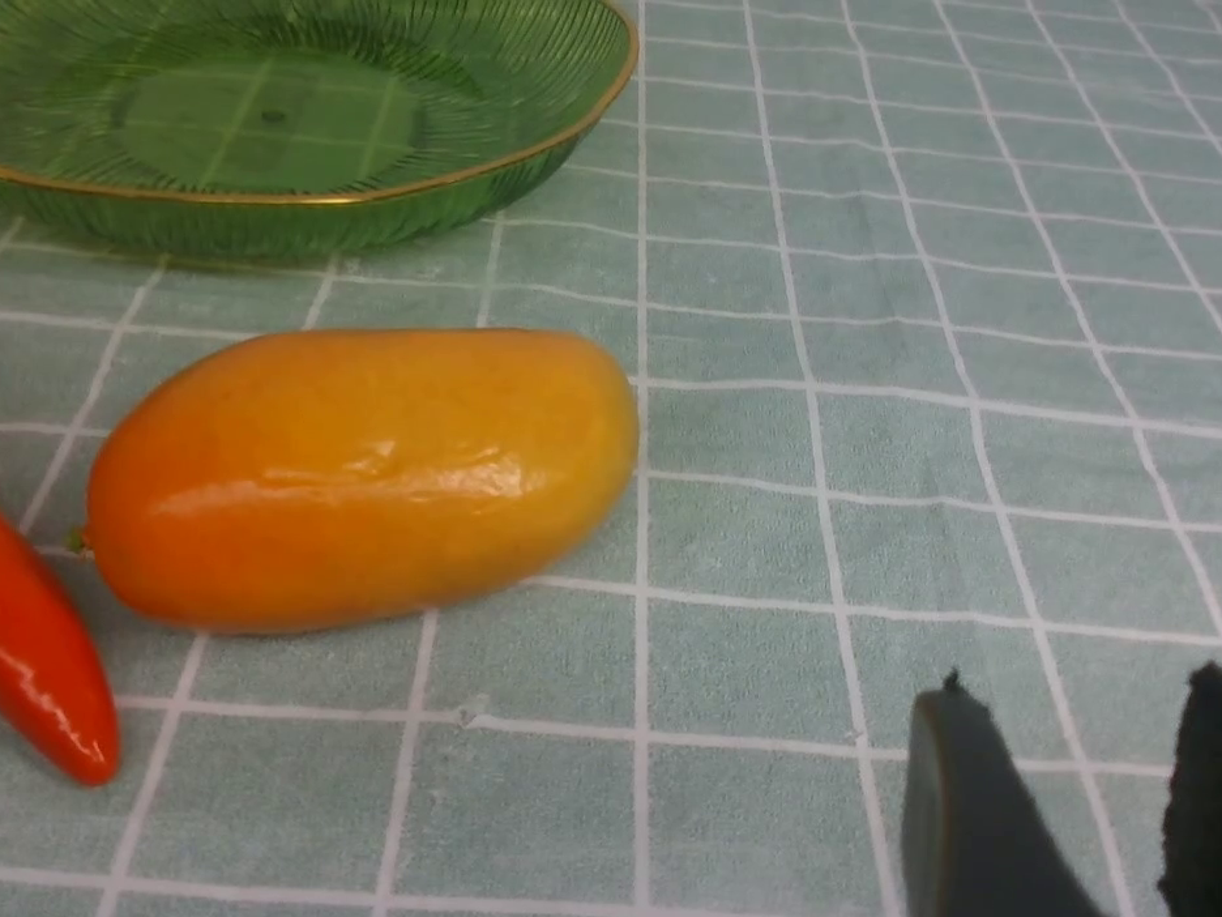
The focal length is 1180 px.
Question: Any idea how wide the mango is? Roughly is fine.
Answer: That'd be about 0.06 m.

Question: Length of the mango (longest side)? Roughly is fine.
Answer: About 0.11 m.

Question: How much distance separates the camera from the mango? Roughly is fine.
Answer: I'd estimate 0.23 m.

